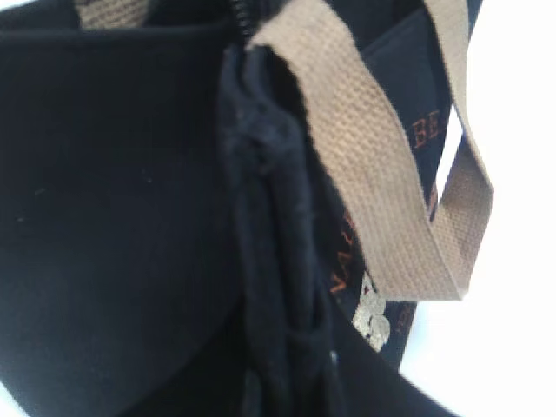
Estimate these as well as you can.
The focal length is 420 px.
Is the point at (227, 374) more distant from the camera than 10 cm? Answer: No
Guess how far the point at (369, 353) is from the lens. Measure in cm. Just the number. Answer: 8.2
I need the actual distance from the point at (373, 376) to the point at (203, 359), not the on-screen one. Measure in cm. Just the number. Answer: 3.0
